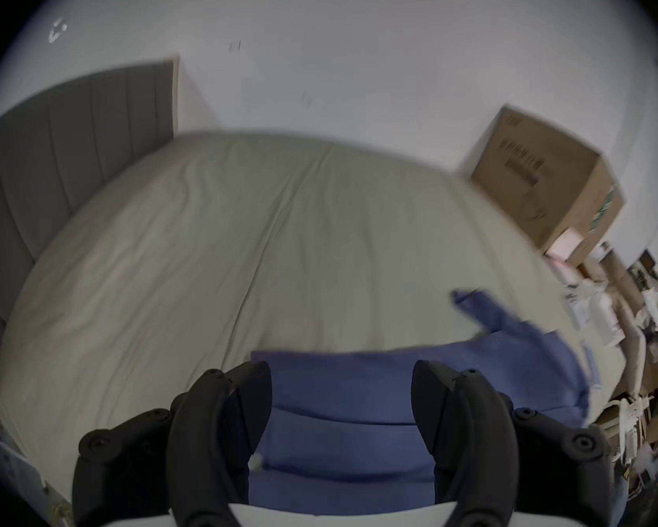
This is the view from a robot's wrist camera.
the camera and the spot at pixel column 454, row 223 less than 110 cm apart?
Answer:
yep
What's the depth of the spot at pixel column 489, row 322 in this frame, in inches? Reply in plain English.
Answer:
From the lens, the spot at pixel column 489, row 322 is about 11.3 in away.
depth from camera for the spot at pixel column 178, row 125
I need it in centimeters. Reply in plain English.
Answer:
Measured from the camera, the spot at pixel column 178, row 125 is 74.3 cm away.
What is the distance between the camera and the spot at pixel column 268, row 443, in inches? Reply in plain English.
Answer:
The estimated depth of the spot at pixel column 268, row 443 from the camera is 5.8 in.
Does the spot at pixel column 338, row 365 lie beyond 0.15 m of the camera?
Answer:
yep
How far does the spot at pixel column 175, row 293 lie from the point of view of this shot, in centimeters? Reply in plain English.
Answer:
The z-distance from the camera to the spot at pixel column 175, row 293 is 23.5 cm.
